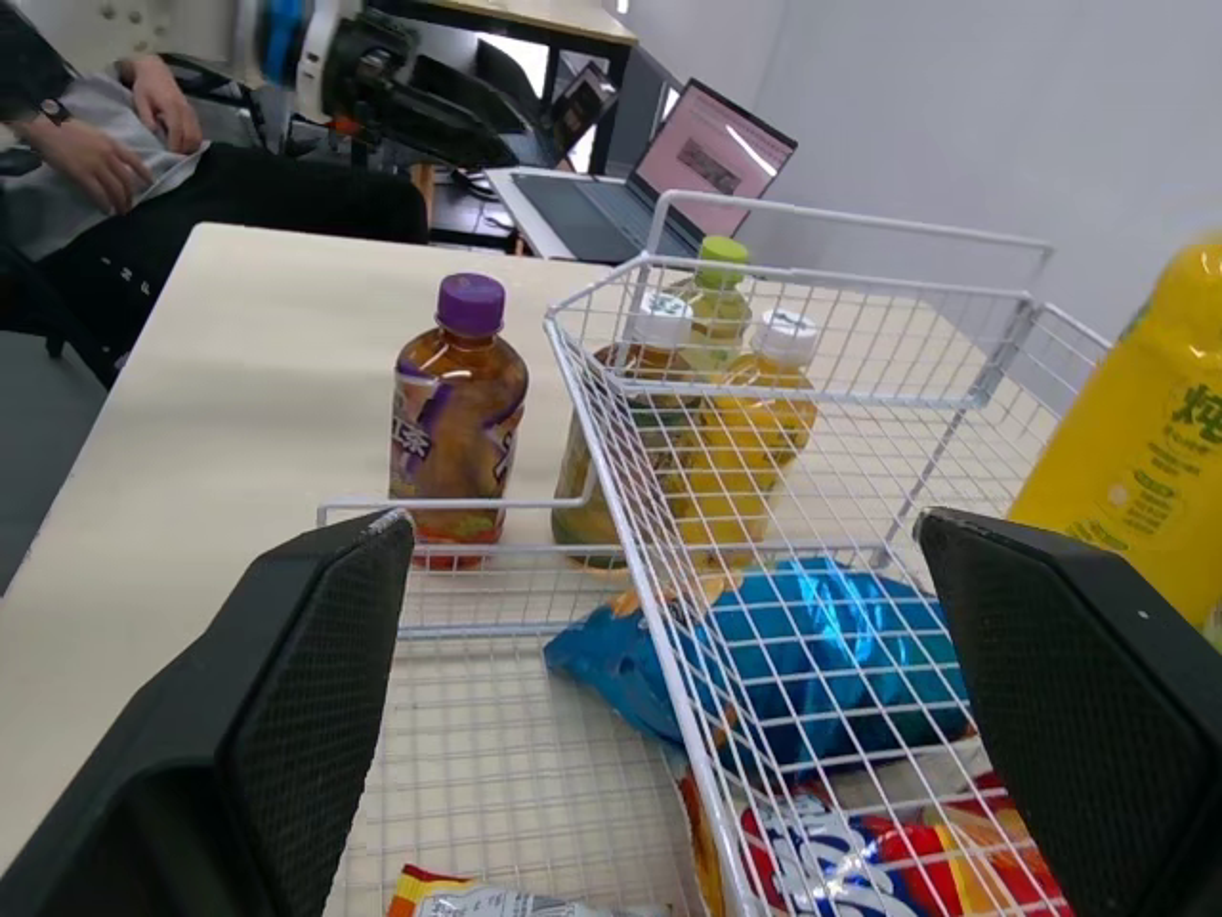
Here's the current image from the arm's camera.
Estimate how far from the lens the yellow bottle @ [749, 438] is. Use cm.

around 36.6 cm

I need the width of the white cap @ [787, 335]. Use cm.

around 3.0 cm

How far is the yellow bottle @ [749, 438] to the white cap @ [787, 335] (cm)?

around 5.3 cm

